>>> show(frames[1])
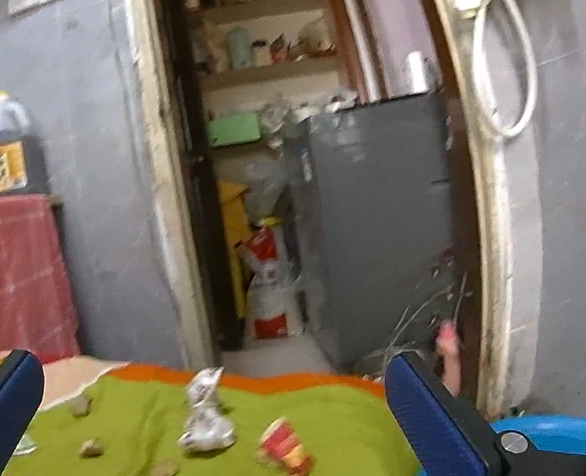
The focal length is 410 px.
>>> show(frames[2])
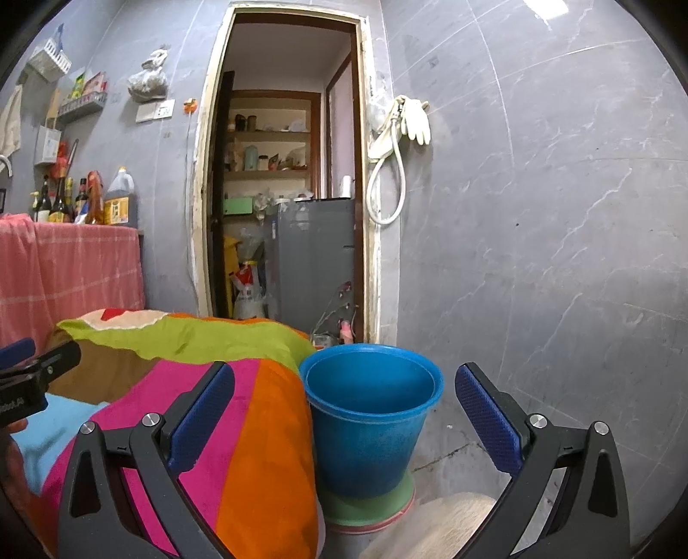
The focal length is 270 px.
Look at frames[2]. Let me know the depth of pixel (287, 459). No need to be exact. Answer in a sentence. Seen from the camera, pixel (287, 459) lies at a depth of 22 centimetres.
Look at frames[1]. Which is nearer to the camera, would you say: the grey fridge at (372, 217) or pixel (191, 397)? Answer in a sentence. Of the grey fridge at (372, 217) and pixel (191, 397), the one in front from the camera's view is pixel (191, 397).
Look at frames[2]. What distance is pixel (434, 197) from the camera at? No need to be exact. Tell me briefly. Looking through the camera, pixel (434, 197) is about 87 centimetres away.
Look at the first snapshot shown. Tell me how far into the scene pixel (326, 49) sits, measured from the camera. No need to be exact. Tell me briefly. The distance between the lens and pixel (326, 49) is 200 centimetres.
